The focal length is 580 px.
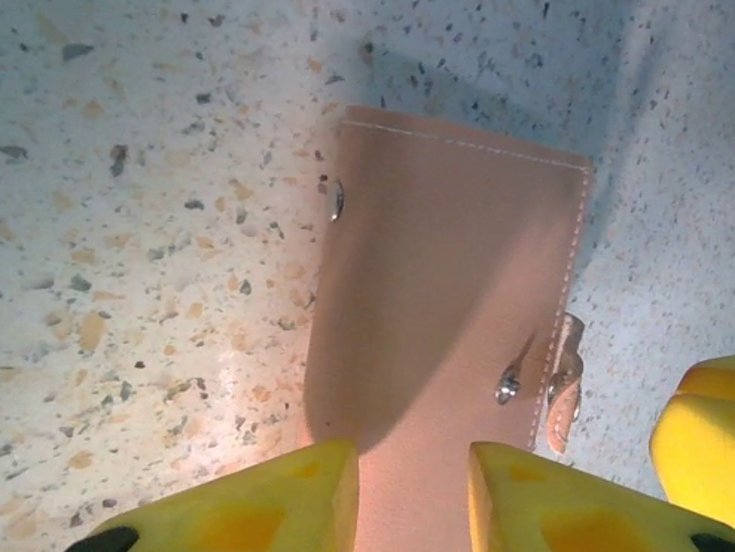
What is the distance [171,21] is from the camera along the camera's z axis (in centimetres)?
8.0

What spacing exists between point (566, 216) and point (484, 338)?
0.149ft

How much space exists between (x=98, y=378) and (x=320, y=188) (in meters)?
0.047

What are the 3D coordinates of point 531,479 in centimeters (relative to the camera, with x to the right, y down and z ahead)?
(2.1, 2.7, 7.5)

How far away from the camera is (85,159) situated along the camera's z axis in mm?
78

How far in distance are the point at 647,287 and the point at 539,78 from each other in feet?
0.384

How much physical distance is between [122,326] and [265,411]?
3.3cm

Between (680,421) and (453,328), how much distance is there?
0.054 meters

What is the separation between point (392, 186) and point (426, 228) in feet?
0.048

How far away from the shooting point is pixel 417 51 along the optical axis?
11.1 centimetres

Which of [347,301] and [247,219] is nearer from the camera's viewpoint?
[247,219]

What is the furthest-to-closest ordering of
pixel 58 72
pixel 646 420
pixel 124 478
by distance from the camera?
pixel 646 420
pixel 124 478
pixel 58 72

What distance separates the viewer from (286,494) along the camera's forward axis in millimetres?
73

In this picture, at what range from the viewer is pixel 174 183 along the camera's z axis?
87 mm

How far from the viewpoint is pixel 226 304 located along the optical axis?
9.8 cm

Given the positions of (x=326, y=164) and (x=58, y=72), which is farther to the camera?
(x=326, y=164)

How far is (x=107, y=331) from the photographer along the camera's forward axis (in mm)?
86

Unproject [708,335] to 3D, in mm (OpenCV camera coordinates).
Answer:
(178, 31, 290)

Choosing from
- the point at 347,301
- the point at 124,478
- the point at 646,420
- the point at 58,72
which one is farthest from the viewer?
the point at 646,420

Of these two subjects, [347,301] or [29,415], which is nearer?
[29,415]

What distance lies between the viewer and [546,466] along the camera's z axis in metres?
0.079

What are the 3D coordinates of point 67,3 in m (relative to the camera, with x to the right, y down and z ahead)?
(-0.037, -0.034, 0.072)

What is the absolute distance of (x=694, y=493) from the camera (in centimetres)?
10.3
